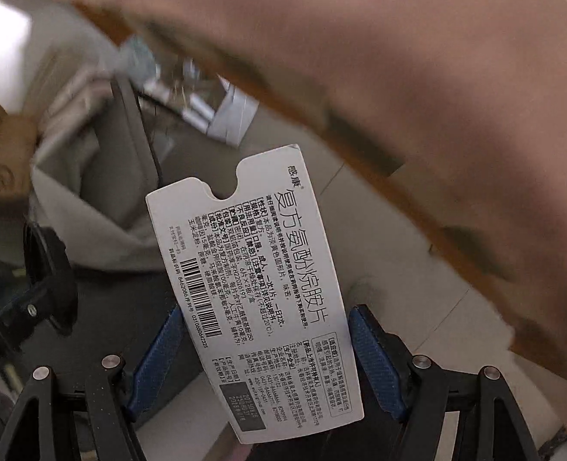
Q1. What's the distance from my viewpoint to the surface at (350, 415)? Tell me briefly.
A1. Its depth is about 0.118 m.

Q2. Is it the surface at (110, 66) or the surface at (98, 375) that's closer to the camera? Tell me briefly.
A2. The surface at (98, 375), I think.

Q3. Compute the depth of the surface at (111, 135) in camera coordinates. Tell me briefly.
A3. The camera is 0.458 m from the surface at (111, 135).

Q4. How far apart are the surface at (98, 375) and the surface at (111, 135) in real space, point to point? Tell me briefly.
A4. About 0.564 m apart.

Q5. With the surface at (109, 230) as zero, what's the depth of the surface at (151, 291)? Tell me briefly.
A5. By about 0.214 m.

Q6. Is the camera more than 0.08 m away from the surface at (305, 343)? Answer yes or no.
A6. Yes

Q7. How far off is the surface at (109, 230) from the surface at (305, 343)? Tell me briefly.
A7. About 0.494 m, straight-line.

